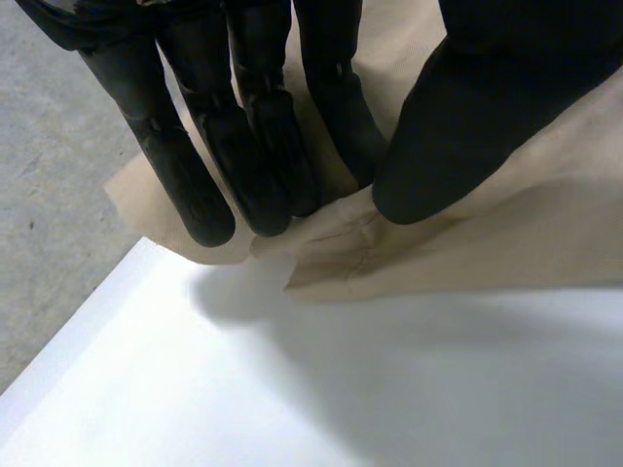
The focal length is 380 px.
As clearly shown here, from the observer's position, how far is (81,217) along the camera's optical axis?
1.507 ft

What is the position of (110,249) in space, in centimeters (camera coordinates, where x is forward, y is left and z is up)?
(48.0, 25.5, -1.6)

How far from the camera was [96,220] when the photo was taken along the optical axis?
469 millimetres

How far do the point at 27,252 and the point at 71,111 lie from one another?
6.75 inches

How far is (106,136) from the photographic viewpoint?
469 mm

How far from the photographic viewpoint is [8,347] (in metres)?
0.428

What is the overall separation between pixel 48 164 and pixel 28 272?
0.126 m

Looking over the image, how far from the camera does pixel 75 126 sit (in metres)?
0.450

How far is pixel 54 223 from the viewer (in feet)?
1.458

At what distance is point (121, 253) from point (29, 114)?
18.6 cm

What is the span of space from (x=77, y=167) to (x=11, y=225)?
0.094m

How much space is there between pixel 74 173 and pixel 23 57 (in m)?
0.132

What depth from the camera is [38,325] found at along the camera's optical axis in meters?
0.443

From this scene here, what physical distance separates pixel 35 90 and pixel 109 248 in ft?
0.640

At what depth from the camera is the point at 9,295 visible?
42.5cm

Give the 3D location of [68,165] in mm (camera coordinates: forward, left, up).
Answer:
(449, 289, 84)

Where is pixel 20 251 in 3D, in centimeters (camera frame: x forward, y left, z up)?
(42.9, 33.0, -1.7)

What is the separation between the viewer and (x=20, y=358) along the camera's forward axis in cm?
43.6
